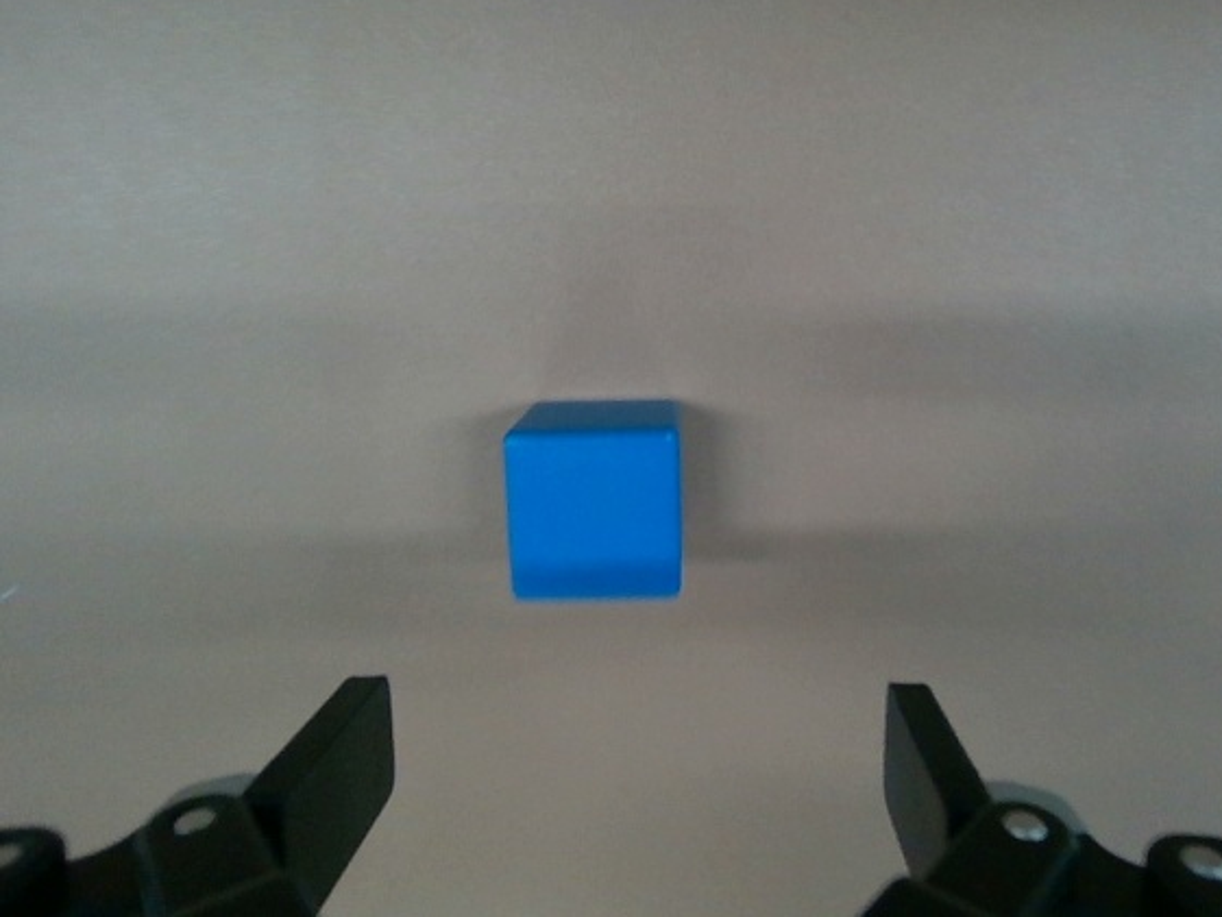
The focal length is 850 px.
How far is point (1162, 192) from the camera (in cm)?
27.5
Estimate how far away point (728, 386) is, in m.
0.282
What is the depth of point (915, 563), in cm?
29.6
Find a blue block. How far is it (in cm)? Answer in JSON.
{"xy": [593, 502], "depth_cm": 23.7}
